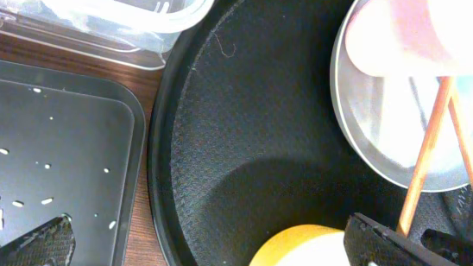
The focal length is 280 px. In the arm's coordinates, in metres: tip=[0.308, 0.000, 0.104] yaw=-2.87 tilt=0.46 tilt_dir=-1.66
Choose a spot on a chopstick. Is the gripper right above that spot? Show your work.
Chopstick: at (447, 99)
Spot straight below the gripper: (184, 172)
Gap right in the image: about 0.184 m
Gap up in the image: about 0.055 m
Image right, in the arm's axes = (cos(yaw), sin(yaw)) = (cos(-2.87), sin(-2.87)) = (-0.963, -0.268)
Image up, in the arm's axes = (-sin(yaw), cos(yaw)) = (0.268, -0.963)
Move = gap right * image right + gap up * image up = 0.184 * (-0.963, -0.268) + 0.055 * (0.268, -0.963) = (-0.162, -0.102) m
Target = tip + move = (0.308, 0.000) + (-0.162, -0.102) = (0.146, -0.102) m
Distance to move = sqrt((-0.162)^2 + (-0.102)^2) = 0.191 m
Lined up (within 0.02 m)? 0.191 >= 0.02, so no
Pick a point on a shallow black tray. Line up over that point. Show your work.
Shallow black tray: at (86, 140)
Spot straight below the gripper: (184, 172)
Gap right in the image: about -0.067 m
Gap up in the image: about 0.023 m
Image right, in the arm's axes = (cos(yaw), sin(yaw)) = (cos(-2.87), sin(-2.87)) = (-0.963, -0.268)
Image up, in the arm's axes = (-sin(yaw), cos(yaw)) = (0.268, -0.963)
Move = gap right * image right + gap up * image up = -0.067 * (-0.963, -0.268) + 0.023 * (0.268, -0.963) = (0.071, -0.004) m
Target = tip + move = (0.308, 0.000) + (0.071, -0.004) = (0.379, -0.004) m
Distance to move = sqrt(0.071^2 + (-0.004)^2) = 0.071 m
Lined up already (within 0.02 m)? 0.071 >= 0.02, so no
